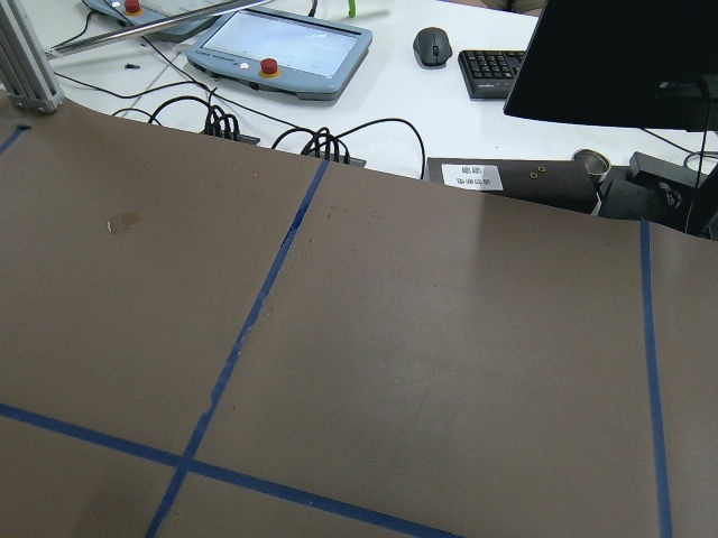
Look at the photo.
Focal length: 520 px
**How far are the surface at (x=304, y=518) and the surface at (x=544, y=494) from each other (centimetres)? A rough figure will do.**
20cm.

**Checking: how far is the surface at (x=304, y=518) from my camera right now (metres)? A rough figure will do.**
0.42m.

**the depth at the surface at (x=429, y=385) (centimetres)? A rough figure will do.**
50cm.

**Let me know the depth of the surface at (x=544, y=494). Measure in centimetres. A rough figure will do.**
44cm.

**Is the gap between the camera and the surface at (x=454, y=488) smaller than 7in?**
No.

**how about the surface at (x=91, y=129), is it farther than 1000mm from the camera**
No.

